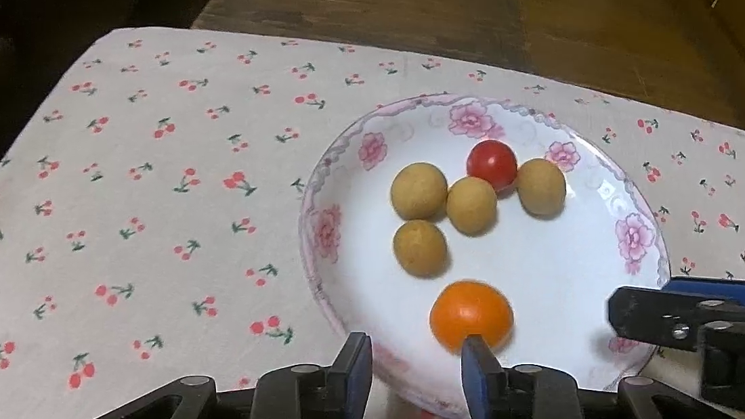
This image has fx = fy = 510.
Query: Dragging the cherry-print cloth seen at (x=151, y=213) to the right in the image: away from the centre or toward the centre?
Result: toward the centre
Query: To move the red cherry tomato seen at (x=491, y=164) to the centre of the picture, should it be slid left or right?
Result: left
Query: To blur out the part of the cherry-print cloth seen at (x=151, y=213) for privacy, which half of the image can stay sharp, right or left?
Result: right
